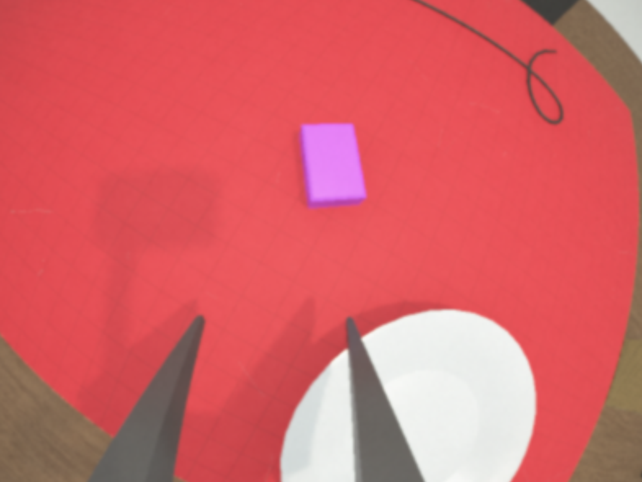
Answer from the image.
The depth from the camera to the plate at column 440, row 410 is 15.8 cm.
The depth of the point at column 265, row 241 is 16.4 cm.
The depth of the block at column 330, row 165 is 16.1 cm.
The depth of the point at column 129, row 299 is 14.7 cm.
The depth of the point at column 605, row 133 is 24.7 cm.
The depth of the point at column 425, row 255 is 17.7 cm.
